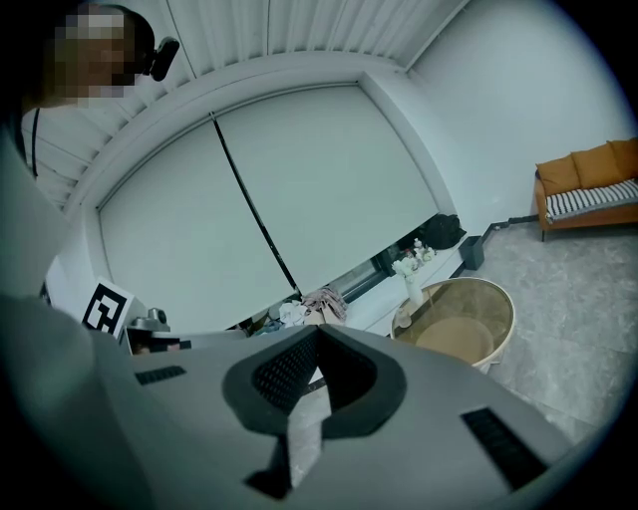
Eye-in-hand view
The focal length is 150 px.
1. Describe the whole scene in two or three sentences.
A wide, fisheye view shows a room with pale walls, a grey floor and a large window covered by light roller blinds. A round glass-topped table stands near the windowsill, which holds white flowers and some bundled cloth, and an orange-brown sofa with a striped cover sits at the right. A grey gripper fills the foreground, and a person with a blurred face is at the top left.
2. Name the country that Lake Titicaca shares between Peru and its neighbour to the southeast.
Lake Titicaca is shared by Peru and Bolivia.
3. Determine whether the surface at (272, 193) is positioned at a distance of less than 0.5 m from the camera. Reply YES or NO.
NO
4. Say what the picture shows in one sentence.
The picture shows a living space seen from behind a grey gripper, with blinds drawn over a big window, a round glass-topped table and an orange-brown sofa.
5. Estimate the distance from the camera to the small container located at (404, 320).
0.644 m
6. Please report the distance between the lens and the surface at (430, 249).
1.223 m
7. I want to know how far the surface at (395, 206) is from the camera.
1.315 m
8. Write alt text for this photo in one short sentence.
Fisheye view over a grey gripper towards a room with covered windows, a round table and a sofa.
